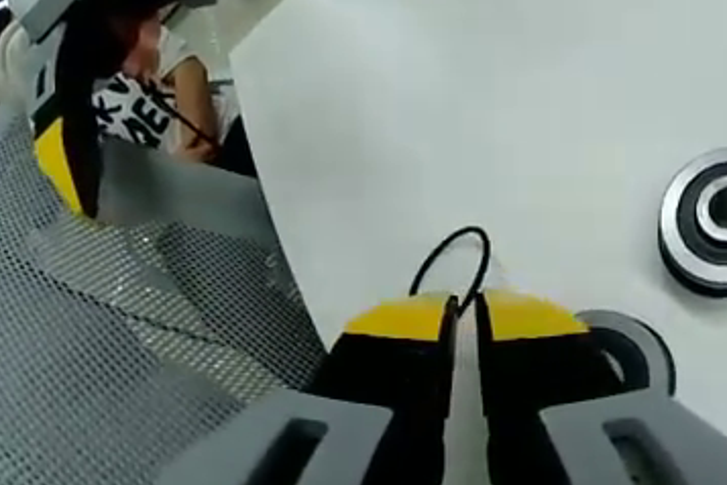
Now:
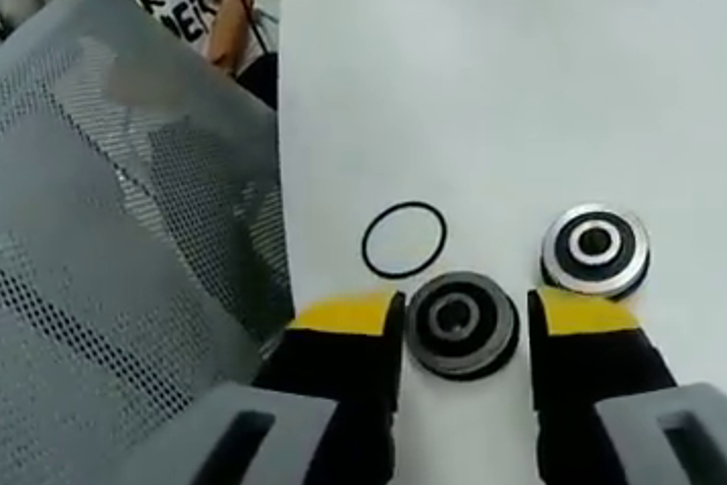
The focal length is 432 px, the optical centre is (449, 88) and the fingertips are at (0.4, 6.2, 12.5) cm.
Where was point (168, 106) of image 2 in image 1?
[148, 221]
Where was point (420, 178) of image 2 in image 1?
[452, 204]
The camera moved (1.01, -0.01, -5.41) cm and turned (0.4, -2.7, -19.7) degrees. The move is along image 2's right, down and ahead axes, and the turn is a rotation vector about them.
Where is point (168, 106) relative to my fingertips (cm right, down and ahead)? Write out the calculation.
Same point in image 1: (148, 221)
Lens distortion: too large to triangulate
Depth ≈ 24.5 cm
Right of the camera ≈ -18.8 cm
Down from the camera ≈ 1.2 cm
Offset = (right, down, depth) − fingertips = (-18.8, 1.2, 24.5) − (0.4, 6.2, 12.5) = (-19.2, -5.0, 12.0) cm
Would closing now pinch that exact spot? no
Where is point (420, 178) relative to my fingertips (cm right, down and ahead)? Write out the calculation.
Same point in image 1: (452, 204)
Lens distortion: small
Corrected for the turn = (452, 204) rotated by (-0.4, 2.7, 19.7) degrees = (432, 205)
Disparity in y = 205 − 178 = 27 px
Pixels from centre = 205 − 88 = 117 px
Depth = (focal length × move down − pixels from centre × move ahead) ÷ disparity = (432 × (-0.01) − 117 × (-5.41)) ÷ 27 = (-4.32 − (-632.97)) ÷ 27 = 628.65 ÷ 27 = 23.3 cm
Right of the camera = (x − centre x) × depth ÷ focal length = (420 − 449) × 23.3 ÷ 432 = -1.6 cm
Down from the camera = (y − centre y) × depth ÷ focal length = (178 − 88) × 23.3 ÷ 432 = 4.9 cm
Offset = (right, down, depth) − fingertips = (-1.6, 4.9, 23.3) − (0.4, 6.2, 12.5) = (-2.0, -1.3, 10.8) cm
Would closing now pinch that exact spot? no
